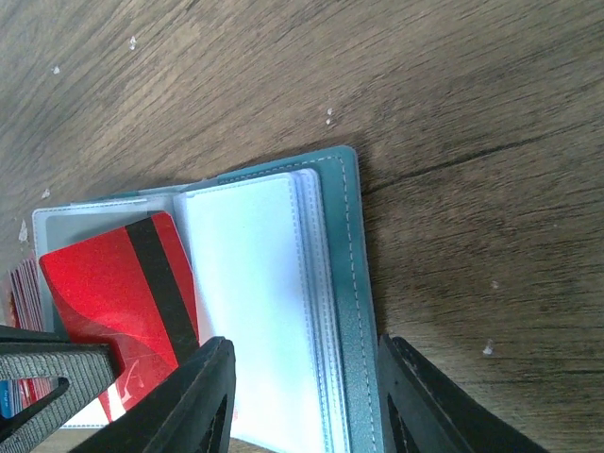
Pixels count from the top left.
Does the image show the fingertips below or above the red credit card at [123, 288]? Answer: below
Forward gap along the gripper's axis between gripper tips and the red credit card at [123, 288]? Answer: 4.6 centimetres
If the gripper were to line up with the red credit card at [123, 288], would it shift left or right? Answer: left
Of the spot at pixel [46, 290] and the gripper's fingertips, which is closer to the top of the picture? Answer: the spot at pixel [46, 290]
